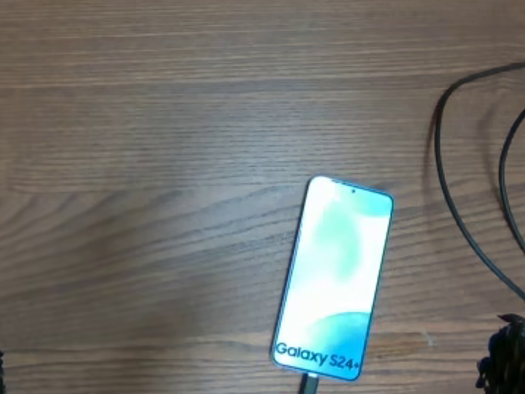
the phone left-right offset relative to the gripper (inches; positive means right)	+3.0
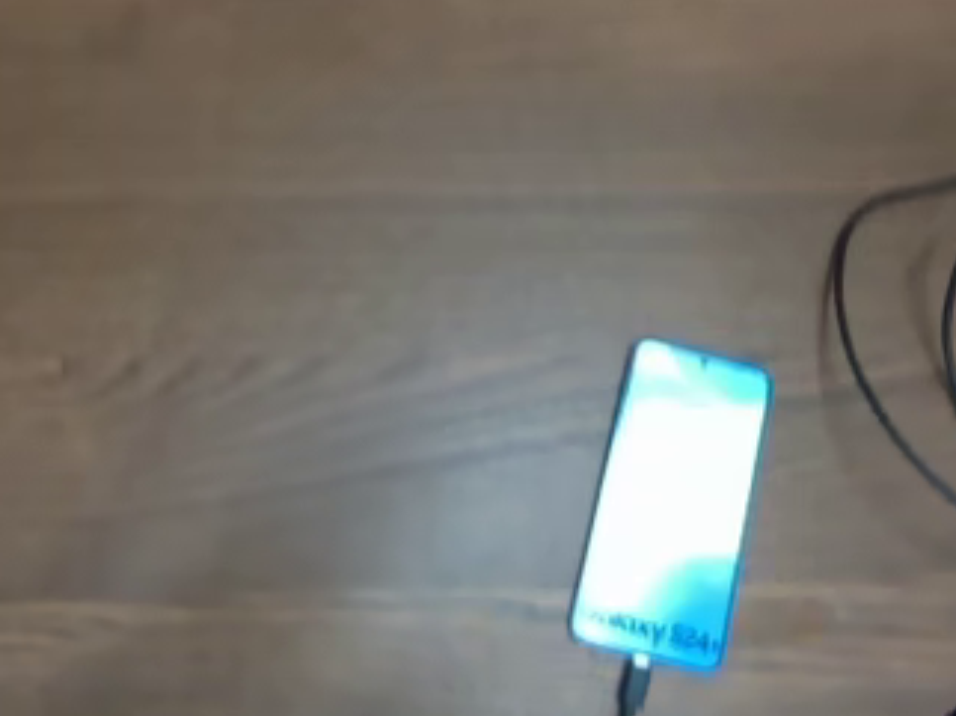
the phone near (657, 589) left-right offset relative to the gripper (inches; positive means right)	+4.1
